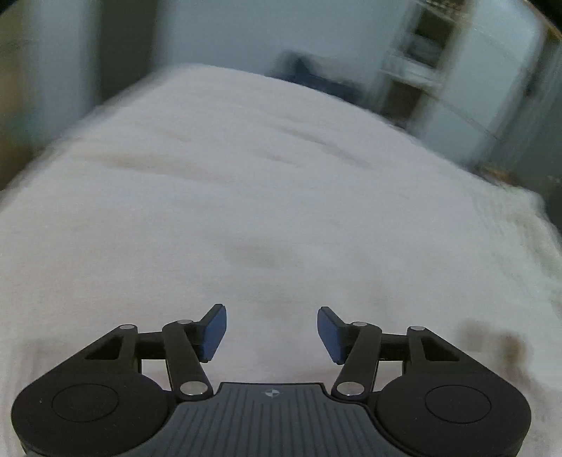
real distance the surface at x=486, y=161 to the surface at x=220, y=114: 153.5 cm
lens-to-surface at x=486, y=161 distance: 115.2 cm
camera-to-surface at x=376, y=107 distance: 131.0 cm
the surface at x=171, y=210 depth from viewpoint: 39.6 cm
